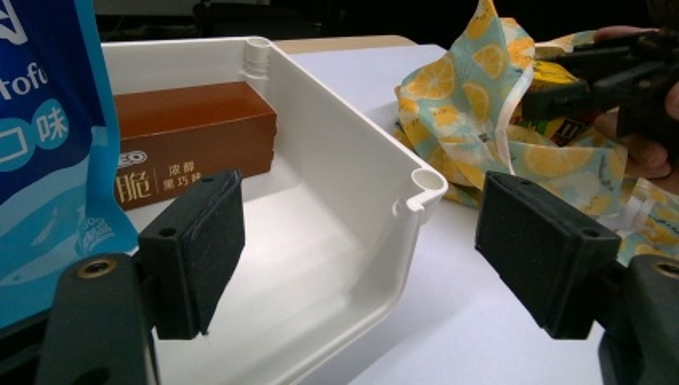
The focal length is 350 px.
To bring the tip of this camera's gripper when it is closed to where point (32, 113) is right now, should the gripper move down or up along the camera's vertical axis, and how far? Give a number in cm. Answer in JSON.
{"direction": "up", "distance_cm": 2.7}

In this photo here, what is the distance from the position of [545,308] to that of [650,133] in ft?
0.84

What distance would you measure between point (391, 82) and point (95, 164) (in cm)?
38.3

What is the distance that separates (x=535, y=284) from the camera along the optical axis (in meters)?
0.08

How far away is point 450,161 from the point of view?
0.885ft

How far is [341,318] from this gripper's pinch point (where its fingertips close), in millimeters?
105

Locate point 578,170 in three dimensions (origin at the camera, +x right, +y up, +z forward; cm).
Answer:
(17.6, 1.6, 25.3)

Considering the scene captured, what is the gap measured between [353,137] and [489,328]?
0.14m

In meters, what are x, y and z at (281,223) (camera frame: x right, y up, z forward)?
(-0.040, -0.021, 0.239)

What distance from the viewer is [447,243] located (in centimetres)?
26.1

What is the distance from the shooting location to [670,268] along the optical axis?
67 millimetres

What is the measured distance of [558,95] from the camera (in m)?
0.24

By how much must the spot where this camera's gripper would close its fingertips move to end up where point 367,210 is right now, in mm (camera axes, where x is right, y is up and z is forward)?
(8, -10, 110)

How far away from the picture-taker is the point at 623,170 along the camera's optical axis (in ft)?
0.82

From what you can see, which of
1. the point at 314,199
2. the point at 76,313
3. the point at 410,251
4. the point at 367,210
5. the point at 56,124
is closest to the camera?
the point at 76,313

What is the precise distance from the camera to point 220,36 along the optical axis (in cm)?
101.9

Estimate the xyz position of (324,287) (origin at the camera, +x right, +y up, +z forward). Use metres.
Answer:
(-0.009, -0.057, 0.209)

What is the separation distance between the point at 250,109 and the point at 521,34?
20.8cm

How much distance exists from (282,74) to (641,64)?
0.25 meters

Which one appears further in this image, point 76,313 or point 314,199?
point 314,199

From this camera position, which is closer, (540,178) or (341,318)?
(341,318)

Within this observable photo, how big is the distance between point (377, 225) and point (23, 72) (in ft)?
0.57

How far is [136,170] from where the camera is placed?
202 mm

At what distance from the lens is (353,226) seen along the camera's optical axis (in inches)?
9.27

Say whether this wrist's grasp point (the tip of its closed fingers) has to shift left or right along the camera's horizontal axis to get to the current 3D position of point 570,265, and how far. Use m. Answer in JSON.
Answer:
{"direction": "right", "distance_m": 0.039}

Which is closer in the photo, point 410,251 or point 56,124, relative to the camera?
point 56,124

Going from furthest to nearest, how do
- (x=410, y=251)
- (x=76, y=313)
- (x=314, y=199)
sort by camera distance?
(x=314, y=199) > (x=410, y=251) > (x=76, y=313)
